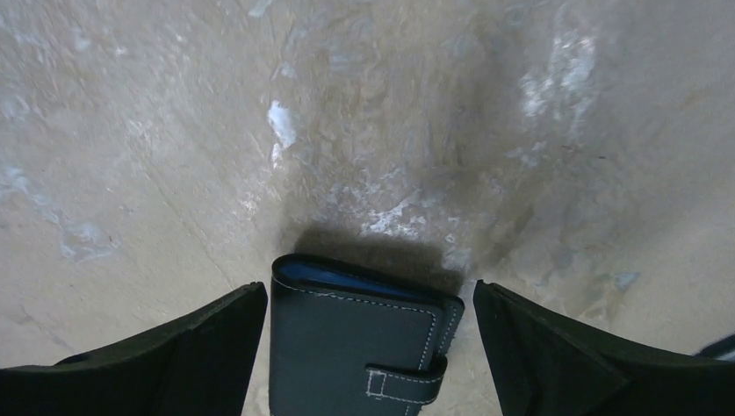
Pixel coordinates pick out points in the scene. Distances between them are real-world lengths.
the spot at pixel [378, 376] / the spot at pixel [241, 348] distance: 62 millimetres
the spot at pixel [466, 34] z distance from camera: 115 millimetres
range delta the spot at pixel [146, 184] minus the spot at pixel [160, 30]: 29 millimetres
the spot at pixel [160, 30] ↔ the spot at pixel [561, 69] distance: 128 millimetres
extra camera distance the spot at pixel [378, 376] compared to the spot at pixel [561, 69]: 39 millimetres
